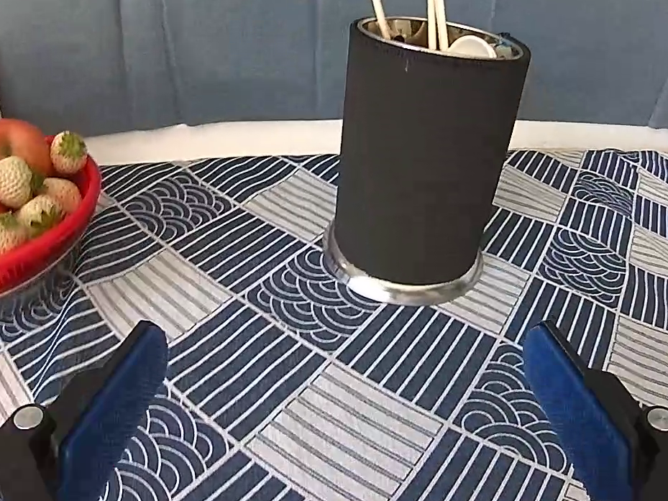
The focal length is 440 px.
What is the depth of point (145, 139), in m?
0.45
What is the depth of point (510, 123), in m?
0.23
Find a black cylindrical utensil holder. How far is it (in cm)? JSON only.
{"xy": [426, 129], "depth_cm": 22.0}
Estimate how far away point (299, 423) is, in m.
0.20
